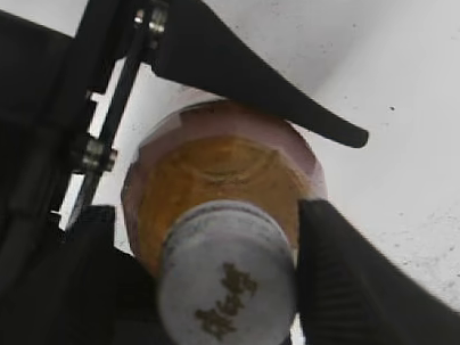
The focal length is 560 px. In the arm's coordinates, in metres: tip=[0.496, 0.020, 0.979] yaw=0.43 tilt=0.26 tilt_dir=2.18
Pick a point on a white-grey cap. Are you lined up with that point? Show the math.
White-grey cap: at (224, 293)
Where the gripper would land: (208, 246)
Error right in the image ~ 0.004 m
Error up in the image ~ -0.005 m
Image right, in the arm's axes = (cos(yaw), sin(yaw)) = (cos(0.43), sin(0.43)) = (0.909, 0.417)
Image up, in the arm's axes = (-sin(yaw), cos(yaw)) = (-0.417, 0.909)
Move = error right * image right + error up * image up = 0.004 * (0.909, 0.417) + (-0.005) * (-0.417, 0.909) = (0.006, -0.003) m
Goal = tip + move = (0.496, 0.020) + (0.006, -0.003) = (0.502, 0.017) m
Distance to move = sqrt(0.006**2 + (-0.003)**2) = 0.007 m
Lined up (within 0.02 m)? 0.007 < 0.02, so yes
